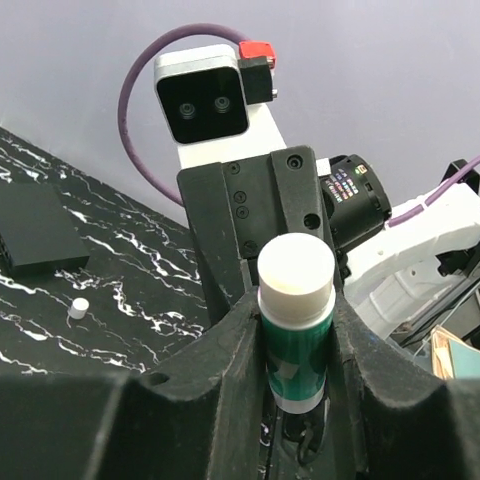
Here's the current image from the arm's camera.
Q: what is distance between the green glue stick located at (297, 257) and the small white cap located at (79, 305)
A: approx. 57.1 centimeters
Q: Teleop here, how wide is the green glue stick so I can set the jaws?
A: approx. 1.6 centimeters
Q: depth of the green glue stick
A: approx. 9.7 centimeters
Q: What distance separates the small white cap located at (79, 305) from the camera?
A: approx. 57.7 centimeters
